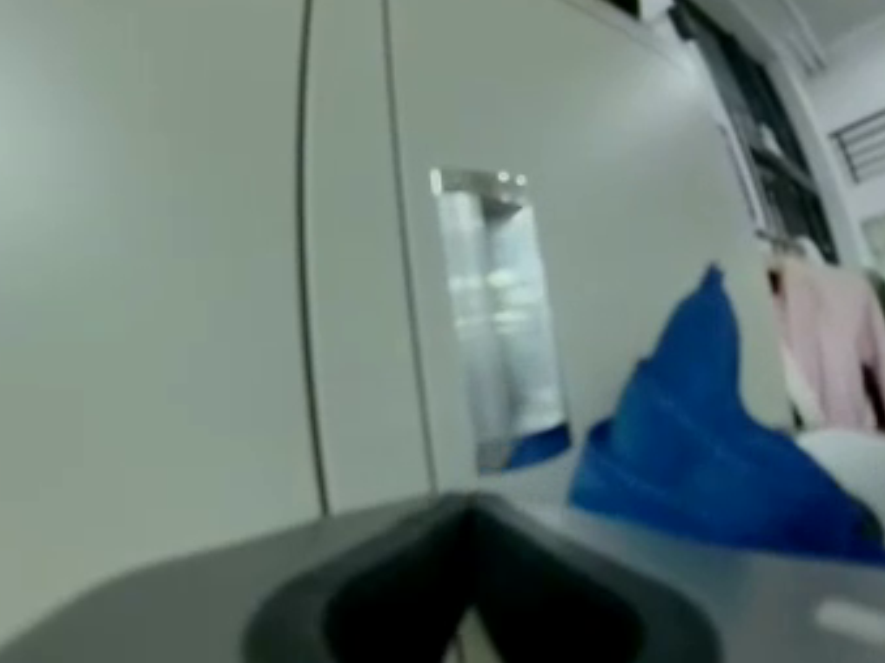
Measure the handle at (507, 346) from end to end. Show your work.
Real span ≈ 10.6 cm
Edge pixels: (478, 169), (526, 458)
Apparent span = √((526 - 478)² + (458 - 169)²) = 293 px
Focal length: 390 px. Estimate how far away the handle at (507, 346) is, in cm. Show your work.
Depth = focal length · real span / apparent span = 390 · 10.6 / 293 = 14.1 cm
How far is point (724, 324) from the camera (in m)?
0.124
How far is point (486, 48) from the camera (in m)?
0.165
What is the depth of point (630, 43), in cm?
24.1
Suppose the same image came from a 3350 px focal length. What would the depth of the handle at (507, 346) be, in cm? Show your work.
Depth = focal length · real span / apparent span = 3350 · 10.6 / 293 = 121.2 cm
